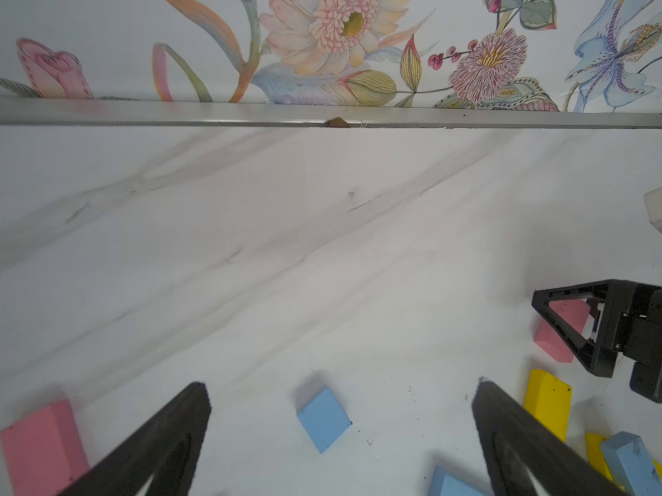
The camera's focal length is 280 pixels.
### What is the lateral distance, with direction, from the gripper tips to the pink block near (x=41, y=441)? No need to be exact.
Left: 19 cm.

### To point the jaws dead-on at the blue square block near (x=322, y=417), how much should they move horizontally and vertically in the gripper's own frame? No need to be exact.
Left: 1 cm and down: 11 cm.

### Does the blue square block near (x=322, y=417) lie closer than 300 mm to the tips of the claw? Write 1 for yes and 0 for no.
1

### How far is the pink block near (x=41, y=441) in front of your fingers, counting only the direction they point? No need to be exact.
About 4 cm.

